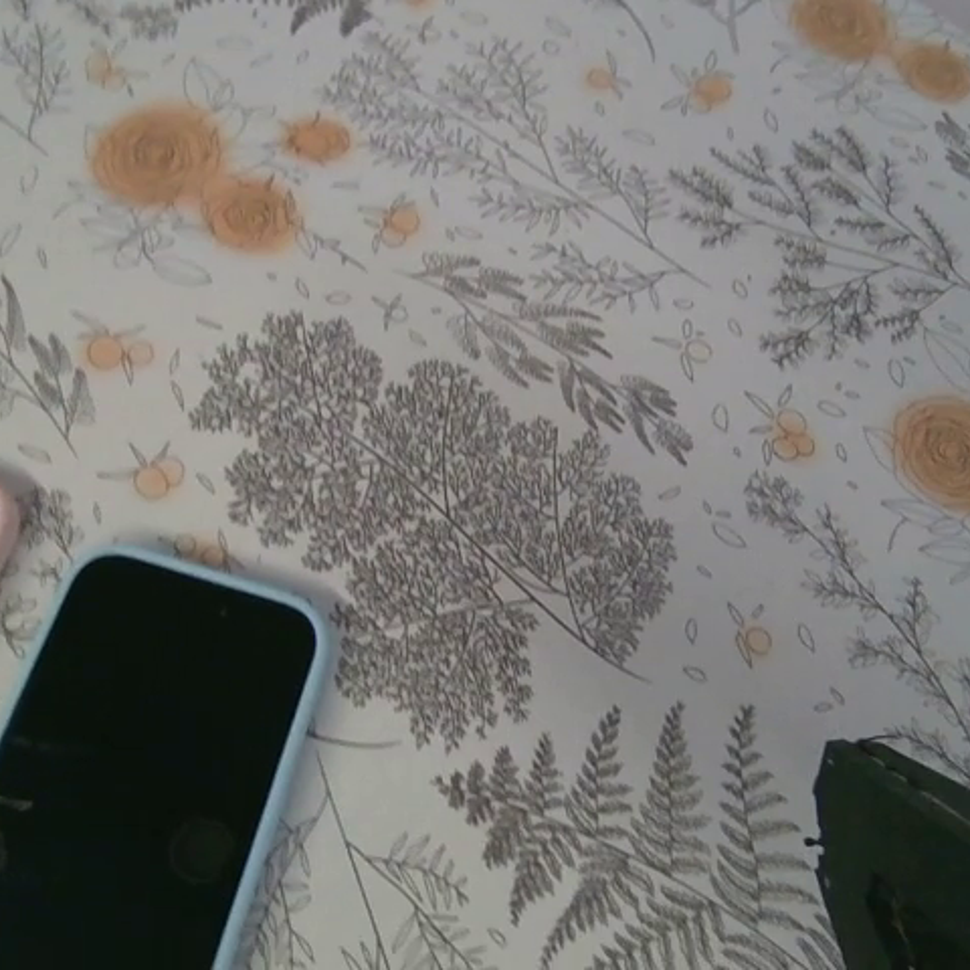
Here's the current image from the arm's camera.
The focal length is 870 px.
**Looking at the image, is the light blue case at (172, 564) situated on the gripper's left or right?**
left

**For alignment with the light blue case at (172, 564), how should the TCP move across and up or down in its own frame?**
Left 6.6 cm, down 4.8 cm.

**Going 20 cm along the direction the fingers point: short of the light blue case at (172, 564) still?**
No.

